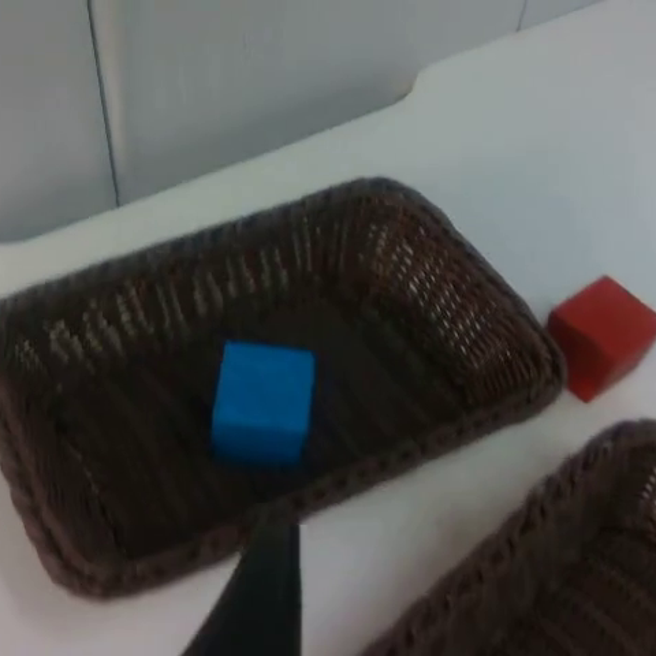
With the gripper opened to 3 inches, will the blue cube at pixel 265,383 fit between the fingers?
Yes

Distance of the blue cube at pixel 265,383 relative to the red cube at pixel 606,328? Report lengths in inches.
8.3 inches

